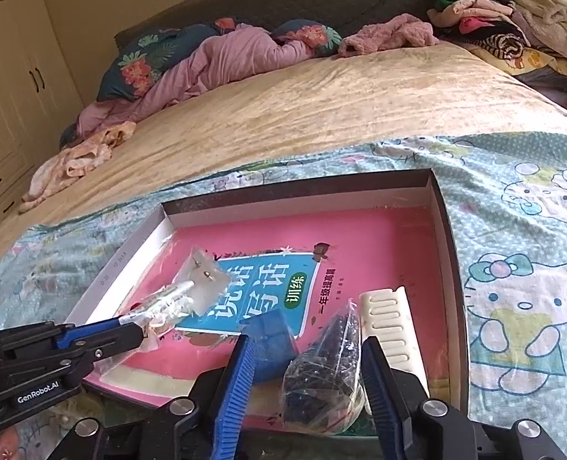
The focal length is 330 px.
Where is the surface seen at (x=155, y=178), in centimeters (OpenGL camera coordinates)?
(-24.1, 10.1, -57.6)

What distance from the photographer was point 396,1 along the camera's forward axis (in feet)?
4.818

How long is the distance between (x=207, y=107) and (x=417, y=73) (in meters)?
0.659

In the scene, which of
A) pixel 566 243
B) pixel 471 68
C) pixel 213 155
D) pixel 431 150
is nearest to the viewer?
pixel 566 243

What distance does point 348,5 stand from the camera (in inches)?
60.71

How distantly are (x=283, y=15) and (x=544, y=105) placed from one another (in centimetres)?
165.5

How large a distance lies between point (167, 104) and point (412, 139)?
4.393 feet

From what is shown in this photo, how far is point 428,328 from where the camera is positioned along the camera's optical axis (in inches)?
7.12

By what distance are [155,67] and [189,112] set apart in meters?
0.466

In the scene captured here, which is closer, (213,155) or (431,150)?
(431,150)

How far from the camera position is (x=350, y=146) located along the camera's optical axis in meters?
0.448

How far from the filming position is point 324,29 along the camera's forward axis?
4.247ft

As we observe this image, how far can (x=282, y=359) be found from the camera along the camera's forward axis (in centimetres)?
16.7

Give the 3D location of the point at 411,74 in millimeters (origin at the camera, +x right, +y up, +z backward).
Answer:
(332, 429, -758)

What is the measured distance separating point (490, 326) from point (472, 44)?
60.35 inches

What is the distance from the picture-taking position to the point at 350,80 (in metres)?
0.819

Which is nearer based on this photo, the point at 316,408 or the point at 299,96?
the point at 316,408

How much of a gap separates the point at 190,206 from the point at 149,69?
1.258m

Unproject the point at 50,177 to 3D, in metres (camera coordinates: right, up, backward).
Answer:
(-0.855, 0.216, -0.965)

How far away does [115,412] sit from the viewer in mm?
195

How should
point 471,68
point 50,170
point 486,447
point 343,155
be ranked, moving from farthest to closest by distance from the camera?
point 50,170
point 471,68
point 343,155
point 486,447

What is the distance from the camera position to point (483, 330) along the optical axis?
166mm

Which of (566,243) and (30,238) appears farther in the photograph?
(30,238)
